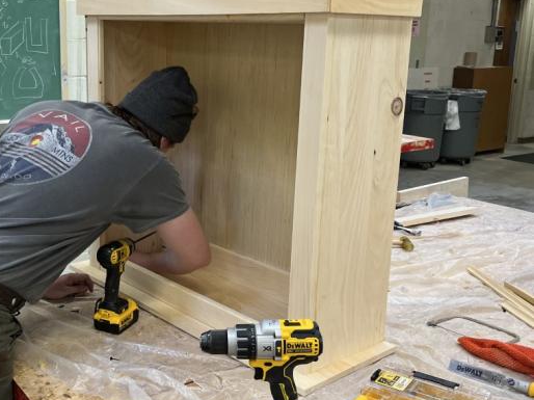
1. Which is closest to the camera between the dewalt drill seen at (277, 370) and the scrap lumber on table seen at (436, 215)?
the dewalt drill
2. Find the depth of pixel (276, 82).
2.39 metres
3. Depth estimate for pixel (385, 22), please.
1.77 metres
4. Give me the range from the camera to pixel (4, 52).
3.28 metres
5. So how far away from us is pixel (316, 290) in this picture?
1.79 metres
6. Next, the distance between the dewalt drill seen at (277, 370) and the scrap lumber on table seen at (436, 215).
1.63 metres
7. Let me check the distance from pixel (385, 22) to pixel (276, 82).
0.64 metres
